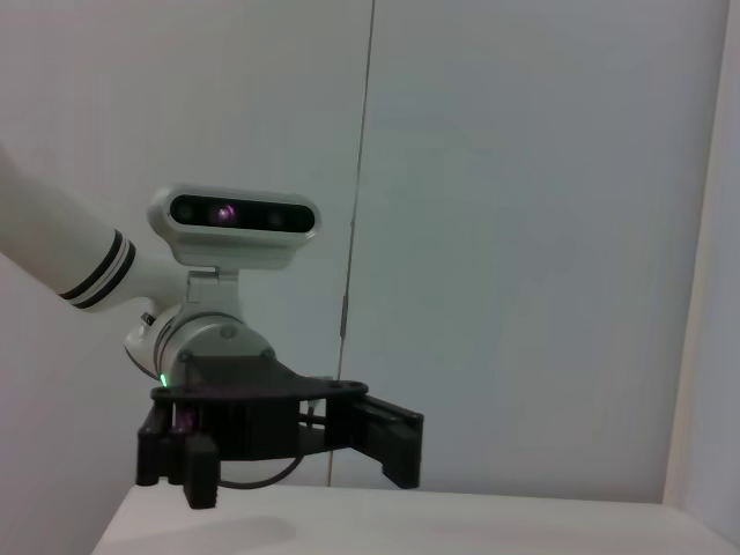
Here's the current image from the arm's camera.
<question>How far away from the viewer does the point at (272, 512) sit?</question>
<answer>Approx. 0.652 m.</answer>
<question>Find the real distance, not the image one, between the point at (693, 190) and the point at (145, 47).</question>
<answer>Approx. 0.574 m.</answer>
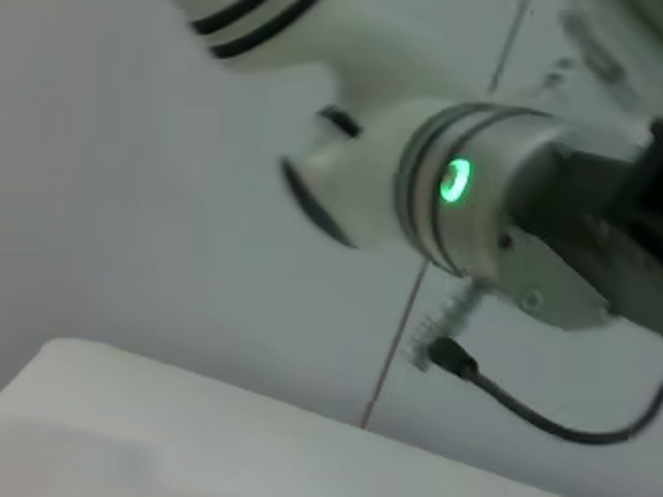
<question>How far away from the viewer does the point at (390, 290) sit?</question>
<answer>Approx. 0.742 m.</answer>
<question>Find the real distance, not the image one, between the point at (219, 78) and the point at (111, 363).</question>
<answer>Approx. 0.176 m.</answer>
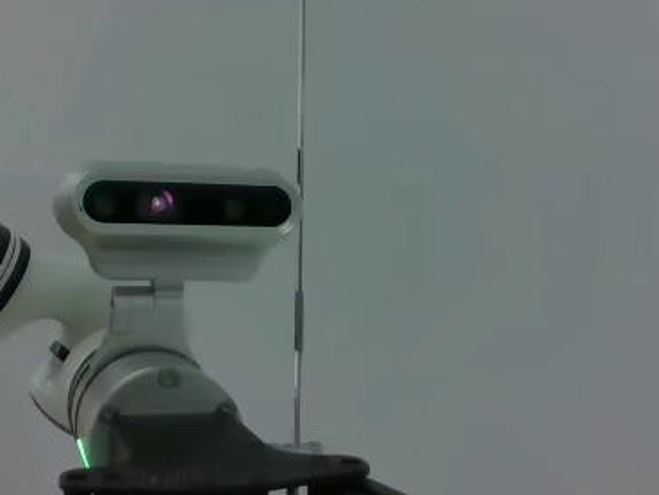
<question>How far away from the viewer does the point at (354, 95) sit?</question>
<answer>Approx. 0.729 m.</answer>
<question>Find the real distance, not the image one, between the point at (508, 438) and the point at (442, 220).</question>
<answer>Approx. 0.161 m.</answer>
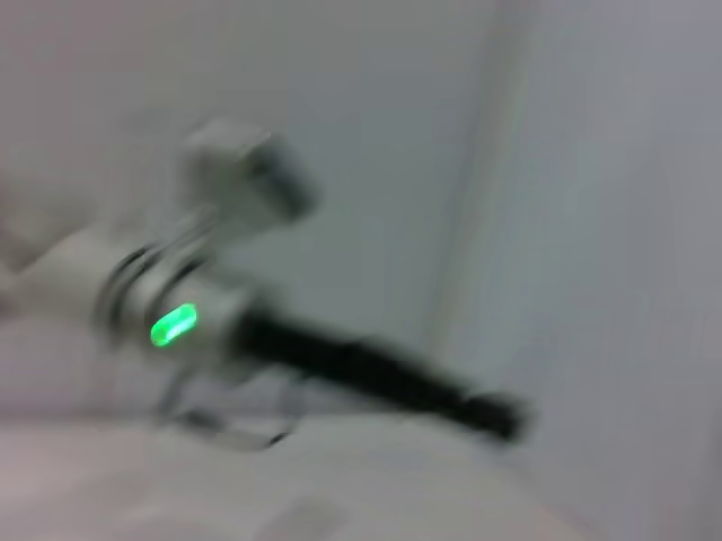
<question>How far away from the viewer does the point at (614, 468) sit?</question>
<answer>Approx. 0.569 m.</answer>
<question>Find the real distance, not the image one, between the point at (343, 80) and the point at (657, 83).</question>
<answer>Approx. 0.291 m.</answer>
